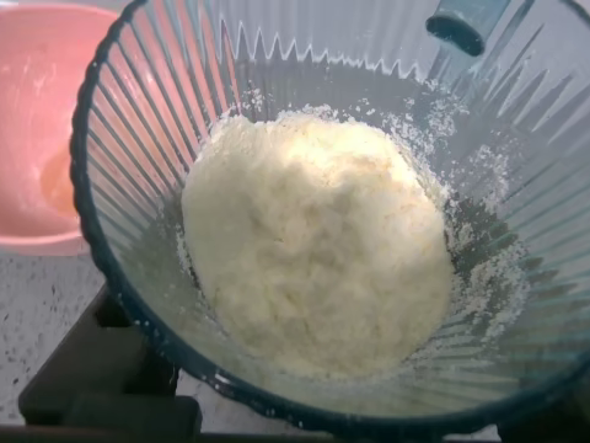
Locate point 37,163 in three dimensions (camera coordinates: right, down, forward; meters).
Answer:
(-0.163, -0.037, 0.250)

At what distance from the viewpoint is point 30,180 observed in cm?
24.4

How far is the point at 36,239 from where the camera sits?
0.543 feet

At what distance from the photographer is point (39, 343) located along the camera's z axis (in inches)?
8.38

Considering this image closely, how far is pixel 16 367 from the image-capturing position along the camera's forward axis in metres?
0.206

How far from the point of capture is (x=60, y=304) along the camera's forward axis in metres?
0.224

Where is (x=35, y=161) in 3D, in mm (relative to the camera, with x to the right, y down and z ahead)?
(-165, -38, 249)

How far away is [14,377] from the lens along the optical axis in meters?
0.204

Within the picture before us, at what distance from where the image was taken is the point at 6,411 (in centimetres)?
19.7

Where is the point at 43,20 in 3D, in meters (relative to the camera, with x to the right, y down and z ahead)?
(-0.145, -0.116, 0.227)

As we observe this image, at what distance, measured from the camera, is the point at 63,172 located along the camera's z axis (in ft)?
0.824

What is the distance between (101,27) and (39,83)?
0.055m

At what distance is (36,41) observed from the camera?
9.18 inches
